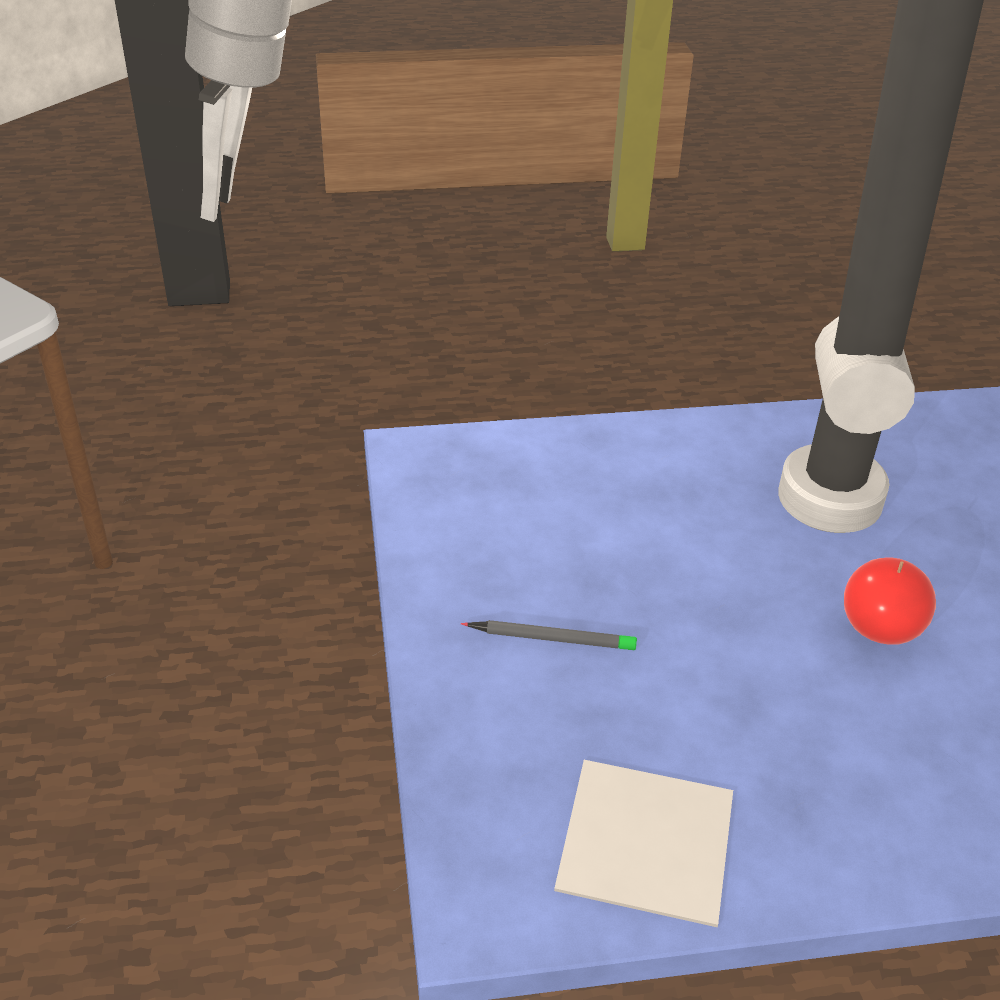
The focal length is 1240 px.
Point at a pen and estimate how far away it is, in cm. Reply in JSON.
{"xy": [555, 634], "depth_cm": 99.3}
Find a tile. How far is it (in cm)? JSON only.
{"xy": [647, 843], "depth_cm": 85.5}
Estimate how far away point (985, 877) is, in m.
0.84
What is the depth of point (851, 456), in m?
1.07
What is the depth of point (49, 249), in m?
2.69
